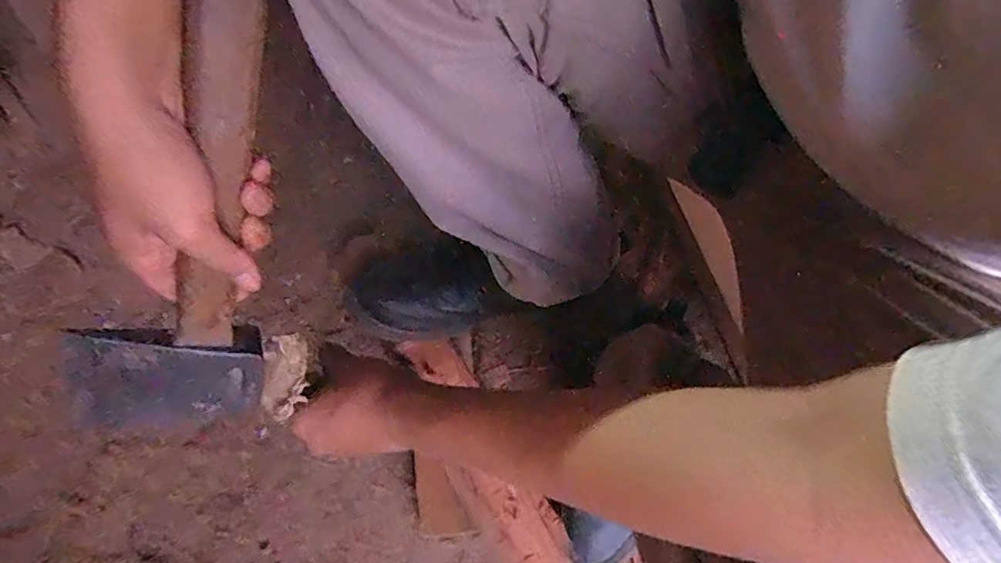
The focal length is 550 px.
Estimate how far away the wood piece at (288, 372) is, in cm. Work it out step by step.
Edge pixels: (288, 334), (283, 423)
Physical span ≈ 6.6 cm
Apparent span = √((288 - 283)² + (423 - 334)²) = 89 px
Distance = focal length · physical span / apparent span = 550 · 6.6 / 89 = 40.8 cm
